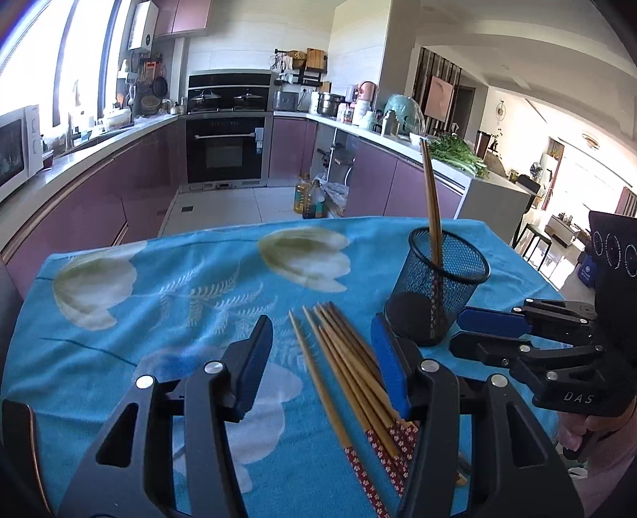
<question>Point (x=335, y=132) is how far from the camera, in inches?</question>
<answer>65.3 in</answer>
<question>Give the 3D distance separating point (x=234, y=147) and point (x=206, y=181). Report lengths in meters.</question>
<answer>0.431 m</answer>
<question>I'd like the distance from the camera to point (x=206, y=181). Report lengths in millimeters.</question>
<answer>2119 mm</answer>
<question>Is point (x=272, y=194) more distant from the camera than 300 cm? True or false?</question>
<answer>False</answer>
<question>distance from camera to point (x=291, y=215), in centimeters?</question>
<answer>197.7 cm</answer>
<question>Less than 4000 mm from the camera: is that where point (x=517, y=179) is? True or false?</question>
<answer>True</answer>
